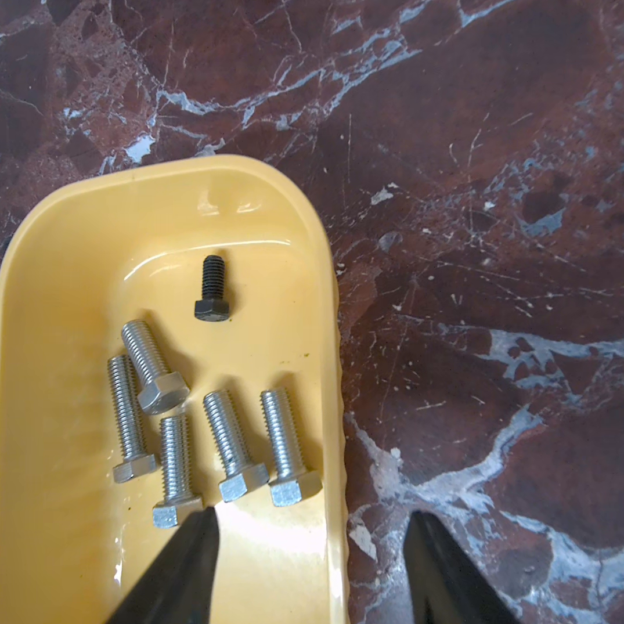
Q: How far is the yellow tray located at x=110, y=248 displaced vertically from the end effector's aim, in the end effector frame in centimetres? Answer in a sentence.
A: Moving 1.6 centimeters up aligns it.
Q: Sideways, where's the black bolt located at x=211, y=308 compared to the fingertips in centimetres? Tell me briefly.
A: Just about 5.2 centimeters left.
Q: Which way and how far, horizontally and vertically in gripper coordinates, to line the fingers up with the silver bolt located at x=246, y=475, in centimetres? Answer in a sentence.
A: The gripper should go 3.1 centimeters left and 6.3 centimeters down.
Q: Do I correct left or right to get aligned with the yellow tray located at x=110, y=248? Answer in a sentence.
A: It's left for the yellow tray located at x=110, y=248.
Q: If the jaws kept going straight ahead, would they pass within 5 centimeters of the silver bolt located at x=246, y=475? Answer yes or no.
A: No
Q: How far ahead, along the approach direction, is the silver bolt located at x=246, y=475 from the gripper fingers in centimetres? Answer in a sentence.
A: The silver bolt located at x=246, y=475 is 7.0 centimeters ahead.
